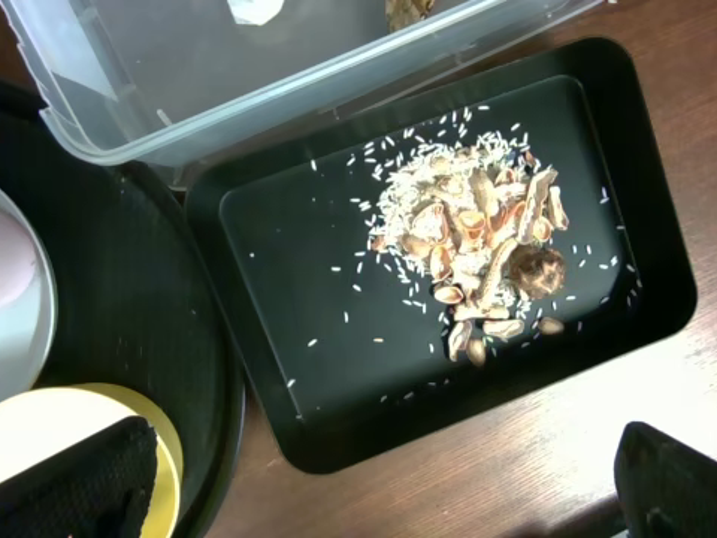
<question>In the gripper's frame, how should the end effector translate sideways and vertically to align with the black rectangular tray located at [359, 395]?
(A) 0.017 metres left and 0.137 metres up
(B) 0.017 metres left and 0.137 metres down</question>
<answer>B</answer>
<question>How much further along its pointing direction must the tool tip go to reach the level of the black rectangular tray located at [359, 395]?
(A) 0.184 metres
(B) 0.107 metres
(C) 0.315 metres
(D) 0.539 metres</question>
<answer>A</answer>
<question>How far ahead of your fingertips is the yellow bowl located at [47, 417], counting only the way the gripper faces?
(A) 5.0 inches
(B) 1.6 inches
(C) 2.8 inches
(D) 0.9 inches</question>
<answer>A</answer>
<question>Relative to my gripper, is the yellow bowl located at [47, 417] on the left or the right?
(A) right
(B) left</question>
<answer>B</answer>
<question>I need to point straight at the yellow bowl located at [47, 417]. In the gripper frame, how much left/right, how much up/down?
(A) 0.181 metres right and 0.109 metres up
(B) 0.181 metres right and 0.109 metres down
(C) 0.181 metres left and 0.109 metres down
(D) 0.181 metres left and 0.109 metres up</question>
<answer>C</answer>
